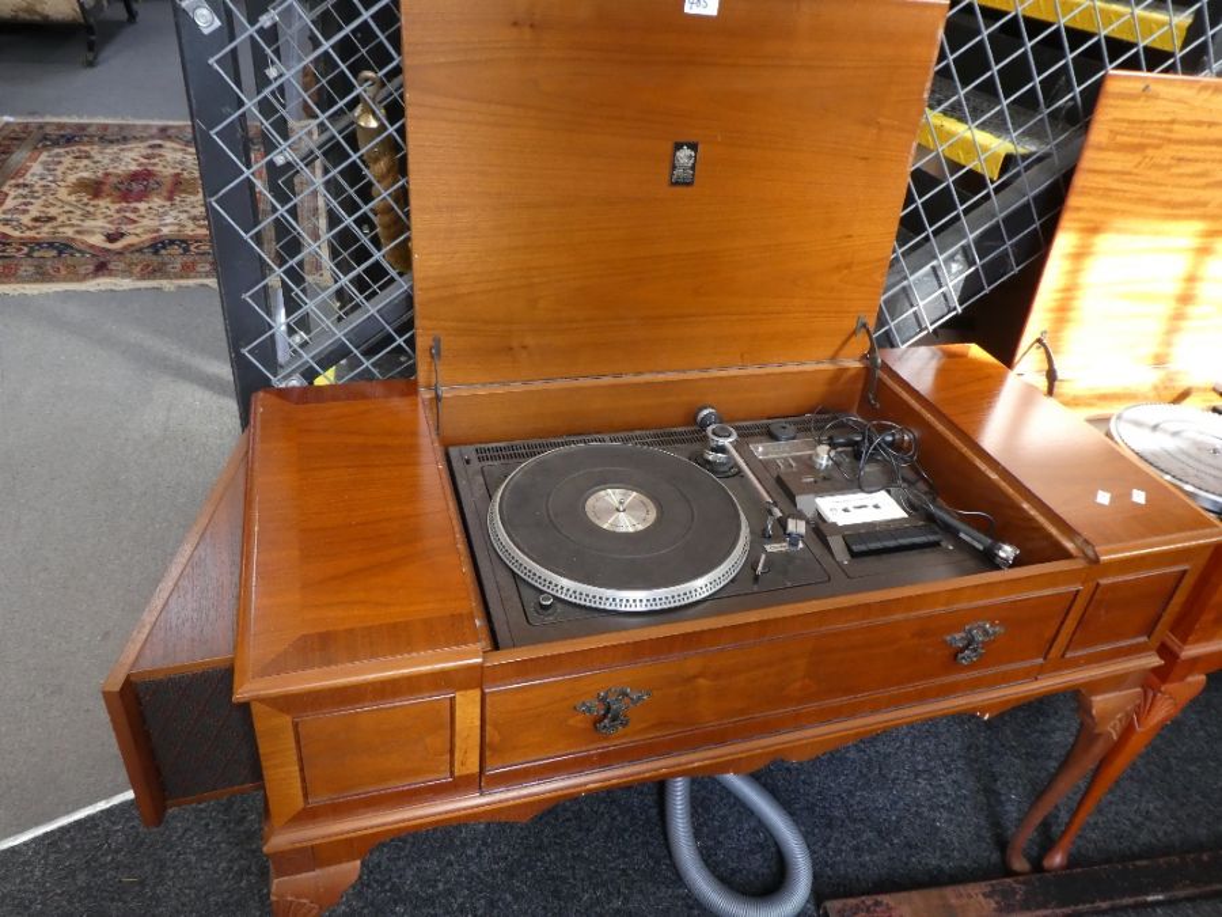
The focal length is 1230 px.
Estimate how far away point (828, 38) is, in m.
1.509
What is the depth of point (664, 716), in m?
1.363
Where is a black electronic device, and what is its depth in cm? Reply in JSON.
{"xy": [693, 522], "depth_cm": 145.4}
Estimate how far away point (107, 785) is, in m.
1.907
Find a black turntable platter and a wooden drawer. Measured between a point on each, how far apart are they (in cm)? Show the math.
Black turntable platter: pixel (618, 527), depth ≈ 144.7 cm
Wooden drawer: pixel (754, 686), depth ≈ 138.5 cm
Difference across the image ≈ 23.2 cm
Depth difference = 144.7 - 138.5 = 6.2 cm
Distance = sqrt(difference across the image^2 + depth difference^2) = sqrt(23.2^2 + 6.2^2) = 24.0 cm
